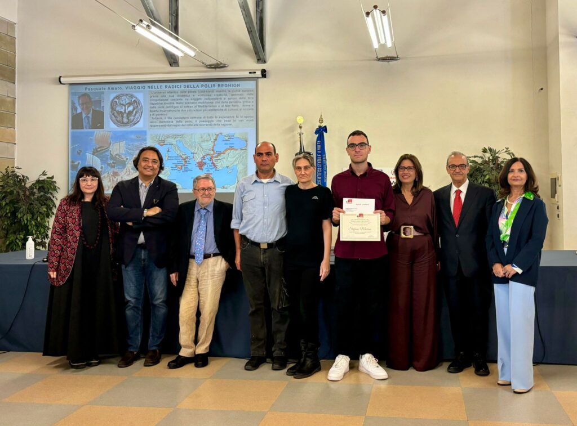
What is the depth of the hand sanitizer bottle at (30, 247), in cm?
442.2
